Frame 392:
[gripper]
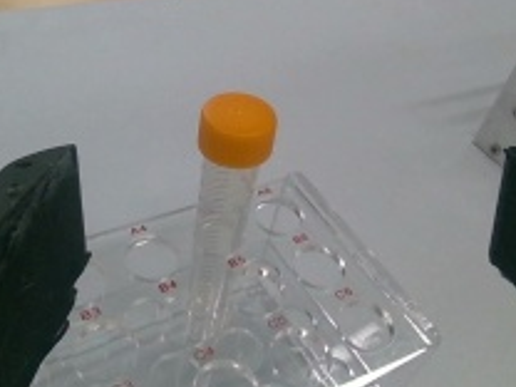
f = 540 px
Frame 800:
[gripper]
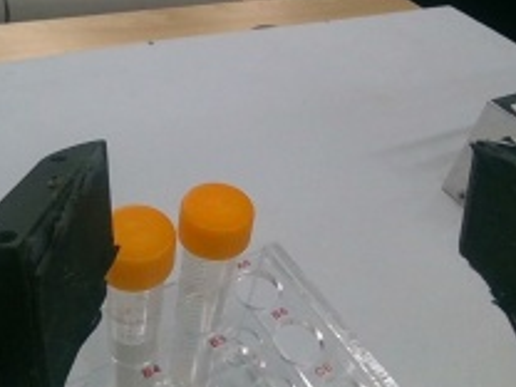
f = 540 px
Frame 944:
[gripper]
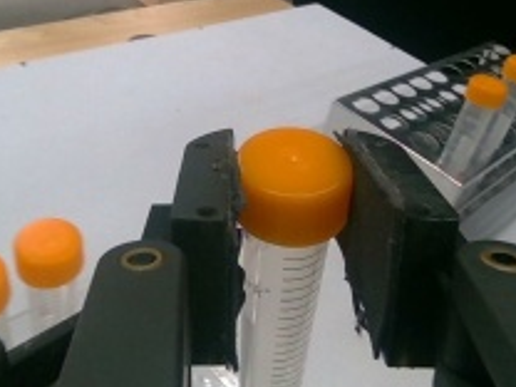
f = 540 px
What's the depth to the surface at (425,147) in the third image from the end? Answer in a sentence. I'd say 0.356 metres.
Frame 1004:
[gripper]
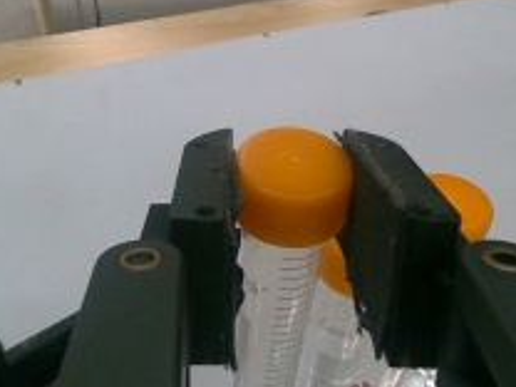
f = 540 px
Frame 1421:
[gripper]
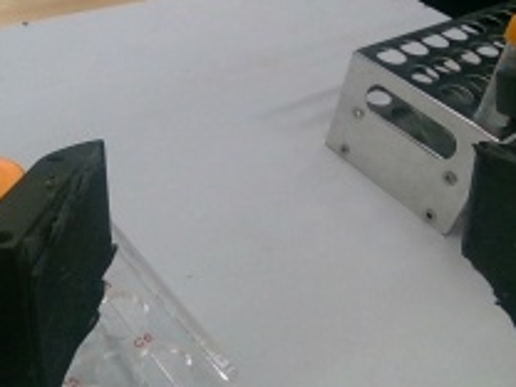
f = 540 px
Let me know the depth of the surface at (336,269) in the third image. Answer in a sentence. The depth is 0.353 metres.
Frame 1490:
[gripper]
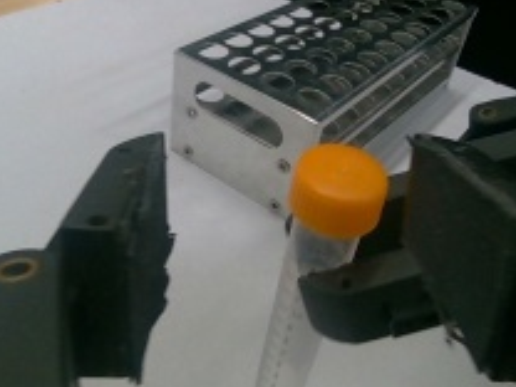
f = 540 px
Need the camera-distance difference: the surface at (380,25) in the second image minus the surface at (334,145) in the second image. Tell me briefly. 0.177 metres behind.
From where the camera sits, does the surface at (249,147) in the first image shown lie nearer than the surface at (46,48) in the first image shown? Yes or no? yes
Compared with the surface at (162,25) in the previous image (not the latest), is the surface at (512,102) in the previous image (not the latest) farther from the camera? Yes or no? no
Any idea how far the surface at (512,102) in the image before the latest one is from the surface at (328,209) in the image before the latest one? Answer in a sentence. The distance is about 0.116 metres.
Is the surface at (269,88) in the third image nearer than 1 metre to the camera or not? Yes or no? yes
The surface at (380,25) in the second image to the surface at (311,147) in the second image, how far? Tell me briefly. Close to 0.253 metres.
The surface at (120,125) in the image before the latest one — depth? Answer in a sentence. The depth is 0.355 metres.
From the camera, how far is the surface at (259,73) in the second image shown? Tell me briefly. Looks like 0.453 metres.
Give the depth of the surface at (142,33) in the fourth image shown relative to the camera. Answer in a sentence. I'd say 0.474 metres.
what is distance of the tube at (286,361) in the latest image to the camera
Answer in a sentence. It's about 0.167 metres away.
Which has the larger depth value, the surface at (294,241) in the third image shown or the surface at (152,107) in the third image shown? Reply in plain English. Looks like the surface at (152,107) in the third image shown.
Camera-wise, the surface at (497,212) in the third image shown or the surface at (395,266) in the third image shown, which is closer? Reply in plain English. Going with the surface at (395,266) in the third image shown.
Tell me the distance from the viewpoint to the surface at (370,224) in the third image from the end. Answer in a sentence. The surface at (370,224) in the third image from the end sits about 0.089 metres away.
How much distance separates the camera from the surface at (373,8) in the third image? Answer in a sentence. The depth is 1.375 metres.
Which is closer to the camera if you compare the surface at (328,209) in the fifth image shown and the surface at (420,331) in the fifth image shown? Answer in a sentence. The surface at (420,331) in the fifth image shown is nearer the lens.
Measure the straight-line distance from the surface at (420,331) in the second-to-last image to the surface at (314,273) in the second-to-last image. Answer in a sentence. I'd say 0.060 metres.
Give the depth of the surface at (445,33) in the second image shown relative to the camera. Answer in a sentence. The surface at (445,33) in the second image shown sits about 0.593 metres away.
